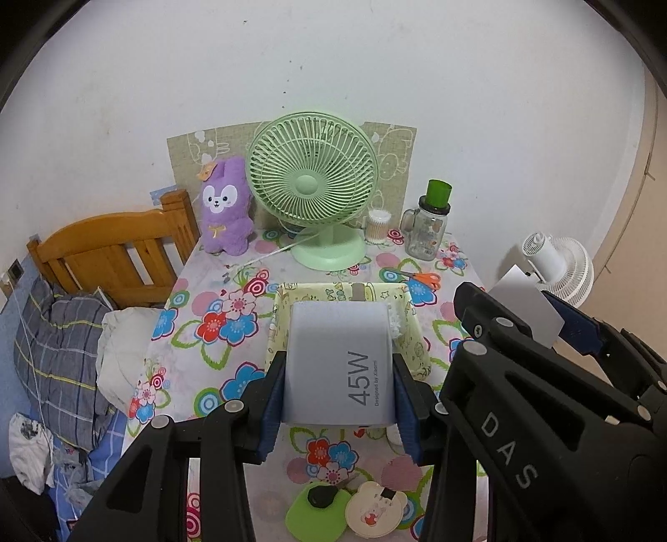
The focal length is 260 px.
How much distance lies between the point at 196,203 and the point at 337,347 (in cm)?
66.0

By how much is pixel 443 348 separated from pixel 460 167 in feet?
1.549

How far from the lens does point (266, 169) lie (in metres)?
0.359

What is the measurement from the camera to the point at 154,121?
395mm

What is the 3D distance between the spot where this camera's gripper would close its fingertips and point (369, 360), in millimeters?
33

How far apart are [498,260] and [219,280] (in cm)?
90.3

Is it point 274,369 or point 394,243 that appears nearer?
point 274,369

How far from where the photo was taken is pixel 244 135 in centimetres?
47.8

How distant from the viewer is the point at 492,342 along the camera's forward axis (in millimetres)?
77

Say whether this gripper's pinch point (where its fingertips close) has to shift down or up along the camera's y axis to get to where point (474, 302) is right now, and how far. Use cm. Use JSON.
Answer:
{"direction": "up", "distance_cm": 3.0}

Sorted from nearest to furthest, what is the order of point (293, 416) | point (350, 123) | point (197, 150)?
point (293, 416)
point (350, 123)
point (197, 150)

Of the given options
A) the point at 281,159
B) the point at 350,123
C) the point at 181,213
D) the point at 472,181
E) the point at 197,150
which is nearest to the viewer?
the point at 350,123

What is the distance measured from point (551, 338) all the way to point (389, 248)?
0.539m

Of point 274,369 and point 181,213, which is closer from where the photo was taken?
point 274,369

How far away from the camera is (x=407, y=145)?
1.728 feet

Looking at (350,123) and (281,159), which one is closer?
(350,123)

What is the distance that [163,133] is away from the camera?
426mm

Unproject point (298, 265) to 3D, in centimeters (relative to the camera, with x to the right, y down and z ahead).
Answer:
(-8.5, -5.8, 56.0)

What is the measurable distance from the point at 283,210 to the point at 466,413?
421 millimetres

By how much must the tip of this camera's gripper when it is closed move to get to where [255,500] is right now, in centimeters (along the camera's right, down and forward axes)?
(-10.6, 23.8, 10.8)

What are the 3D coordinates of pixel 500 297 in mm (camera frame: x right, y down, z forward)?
(80, 3, 107)

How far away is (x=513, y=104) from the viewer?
1.353 ft

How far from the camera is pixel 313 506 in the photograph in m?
0.233

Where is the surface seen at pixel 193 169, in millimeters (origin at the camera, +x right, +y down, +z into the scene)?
(-357, -305, 513)

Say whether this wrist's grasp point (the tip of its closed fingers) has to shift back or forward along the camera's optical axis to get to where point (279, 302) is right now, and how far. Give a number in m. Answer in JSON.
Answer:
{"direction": "forward", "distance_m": 0.226}

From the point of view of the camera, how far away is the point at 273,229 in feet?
2.149

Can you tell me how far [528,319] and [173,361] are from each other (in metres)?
0.481
